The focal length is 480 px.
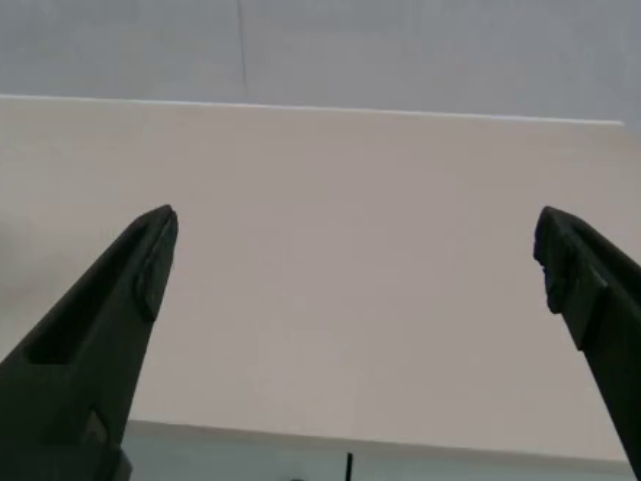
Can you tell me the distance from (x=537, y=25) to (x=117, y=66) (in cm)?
67.9

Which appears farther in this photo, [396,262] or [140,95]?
[140,95]

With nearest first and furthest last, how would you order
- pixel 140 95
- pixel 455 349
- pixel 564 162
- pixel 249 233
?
pixel 455 349, pixel 249 233, pixel 564 162, pixel 140 95

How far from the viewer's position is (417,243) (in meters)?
0.501

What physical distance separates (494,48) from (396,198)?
1.176 ft

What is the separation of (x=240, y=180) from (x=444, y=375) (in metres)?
0.333

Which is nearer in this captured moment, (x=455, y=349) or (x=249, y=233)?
(x=455, y=349)

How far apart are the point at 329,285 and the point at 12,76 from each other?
0.730 metres

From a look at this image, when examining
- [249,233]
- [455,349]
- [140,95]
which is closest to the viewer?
[455,349]

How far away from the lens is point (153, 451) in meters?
0.395

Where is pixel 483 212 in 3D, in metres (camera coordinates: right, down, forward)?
(0.188, -0.032, 0.546)

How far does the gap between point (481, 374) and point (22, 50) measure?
33.88 inches

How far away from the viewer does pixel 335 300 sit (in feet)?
1.432

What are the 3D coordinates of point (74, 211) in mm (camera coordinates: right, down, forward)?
(-272, -32, 527)

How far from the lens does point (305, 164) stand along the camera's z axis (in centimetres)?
61.4

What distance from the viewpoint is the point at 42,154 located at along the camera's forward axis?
619mm

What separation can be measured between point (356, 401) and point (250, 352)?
0.095 m

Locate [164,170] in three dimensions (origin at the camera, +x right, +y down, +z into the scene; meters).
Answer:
(-0.194, -0.087, 0.593)

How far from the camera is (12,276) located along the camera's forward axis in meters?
0.450

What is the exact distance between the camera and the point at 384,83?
785 millimetres

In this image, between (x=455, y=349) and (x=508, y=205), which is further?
(x=508, y=205)

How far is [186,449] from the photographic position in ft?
1.279

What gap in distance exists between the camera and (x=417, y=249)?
19.47 inches
